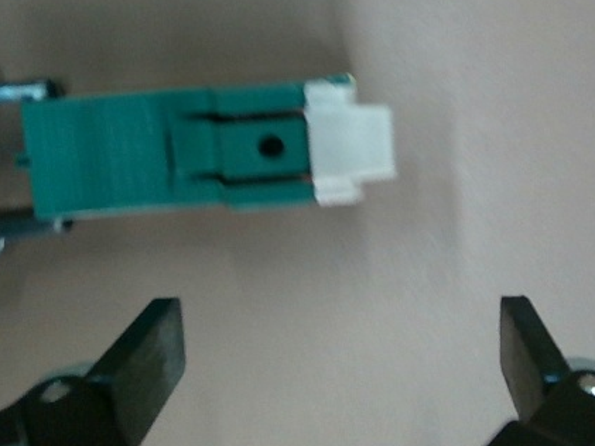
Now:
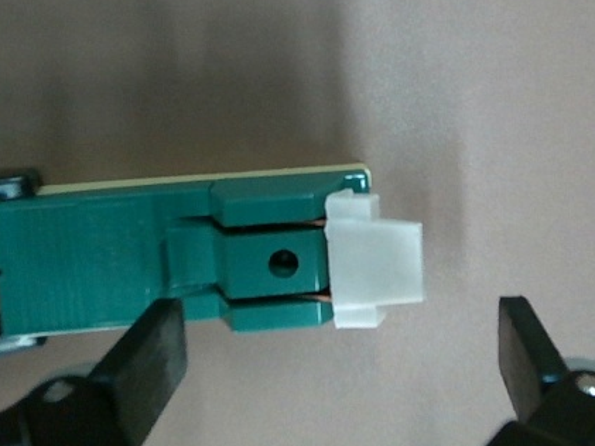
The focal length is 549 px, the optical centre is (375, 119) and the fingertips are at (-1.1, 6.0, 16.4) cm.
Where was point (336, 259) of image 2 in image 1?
[316, 140]
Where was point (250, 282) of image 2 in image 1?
[243, 163]
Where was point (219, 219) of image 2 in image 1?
[215, 111]
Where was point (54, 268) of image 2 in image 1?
[76, 158]
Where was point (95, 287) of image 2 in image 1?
[111, 174]
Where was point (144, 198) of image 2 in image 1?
[152, 97]
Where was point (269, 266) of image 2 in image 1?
[258, 149]
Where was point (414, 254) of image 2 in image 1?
[384, 133]
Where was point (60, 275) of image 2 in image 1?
[81, 164]
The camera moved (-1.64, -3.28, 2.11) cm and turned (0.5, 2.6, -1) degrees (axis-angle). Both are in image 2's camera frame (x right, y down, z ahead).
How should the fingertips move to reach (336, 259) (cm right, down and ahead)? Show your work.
Same point in image 1: (316, 140)
Lens distortion: small
Corrected for the turn = (316, 140) rotated by (-0.5, -2.6, 1) degrees = (290, 144)
Parallax in y = 144 − 259 = -115 px
Pixels from centre = 144 − 119 = 25 px
Depth = (focal length × move down − pixels from centre × move ahead) ÷ parallax = (549 × (-3.28) − 25 × 2.11) ÷ (-115) = (-1800.72 − 52.75) ÷ (-115) = -1853.47 ÷ (-115) = 16.1 cm
Right of the camera = (x − centre x) × depth ÷ focal length = (336 − 375) × 16.1 ÷ 549 = -1.1 cm
Down from the camera = (y − centre y) × depth ÷ focal length = (259 − 119) × 16.1 ÷ 549 = 4.1 cm
Offset = (right, down, depth) − fingertips = (-1.1, 4.1, 16.1) − (-1.1, 6.0, 16.4) = (0.0, -1.9, -0.3) cm
Between the fingers? no
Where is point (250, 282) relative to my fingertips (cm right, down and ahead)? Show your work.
Same point in image 1: (243, 163)
Lens distortion: small
Corrected for the turn = (243, 163) rotated by (-0.5, -2.6, 1) degrees = (215, 166)
Parallax in y = 166 − 282 = -116 px
Pixels from centre = 166 − 119 = 47 px
Depth = (focal length × move down − pixels from centre × move ahead) ÷ parallax = (549 × (-3.28) − 47 × 2.11) ÷ (-116) = (-1800.72 − 99.17) ÷ (-116) = -1899.89 ÷ (-116) = 16.4 cm
Right of the camera = (x − centre x) × depth ÷ focal length = (250 − 375) × 16.4 ÷ 549 = -3.7 cm
Down from the camera = (y − centre y) × depth ÷ focal length = (282 − 119) × 16.4 ÷ 549 = 4.9 cm
Offset = (right, down, depth) − fingertips = (-3.7, 4.9, 16.4) − (-1.1, 6.0, 16.4) = (-2.6, -1.1, 0.0) cm
Between the fingers? maybe
